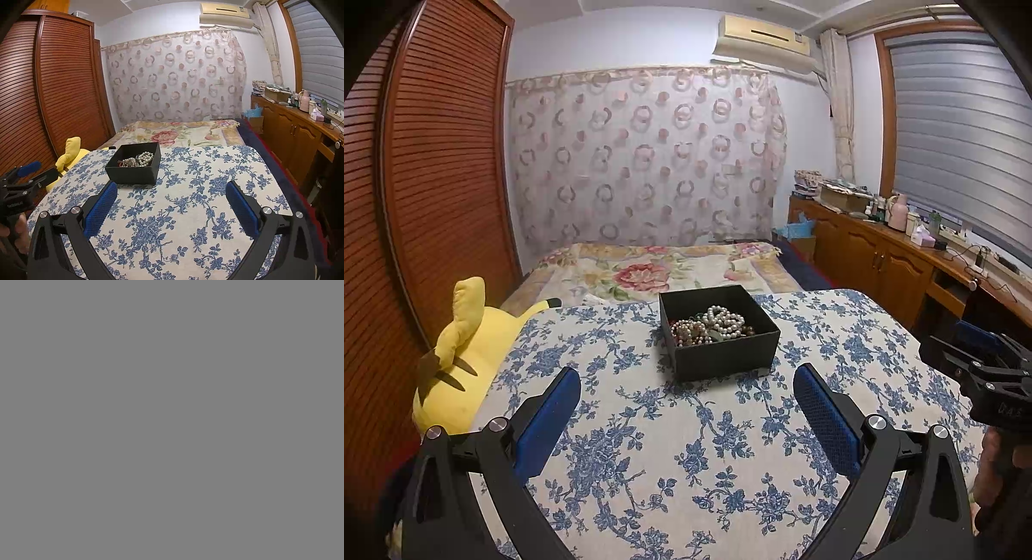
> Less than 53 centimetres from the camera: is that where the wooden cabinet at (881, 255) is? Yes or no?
no
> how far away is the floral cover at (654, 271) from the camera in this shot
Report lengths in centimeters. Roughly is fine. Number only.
126
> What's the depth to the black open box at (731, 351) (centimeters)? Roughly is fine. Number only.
29
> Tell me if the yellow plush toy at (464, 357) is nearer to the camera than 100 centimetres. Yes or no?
yes
